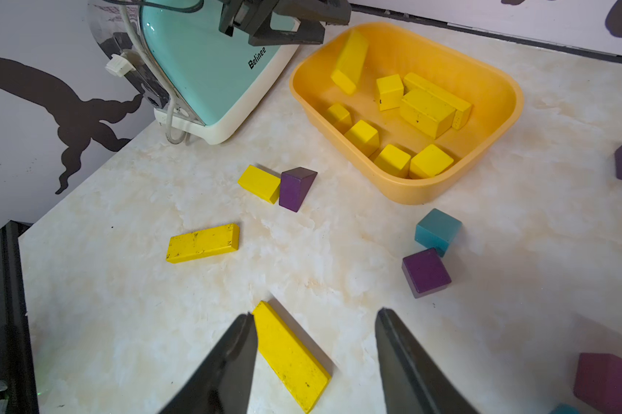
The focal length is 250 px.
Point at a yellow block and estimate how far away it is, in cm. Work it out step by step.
Location: (290, 354)
Opposite edges: (271, 367), (302, 343)
Span in the image = sqrt((302 - 271)**2 + (367 - 343)**2) = 39 px
Physical span ~ 3.4 cm
Distance = focal length * physical span / span in the image = 250 * 3.4 / 39 = 21.8 cm
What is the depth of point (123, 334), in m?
0.285
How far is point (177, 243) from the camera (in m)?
0.310
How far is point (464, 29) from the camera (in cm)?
41.6
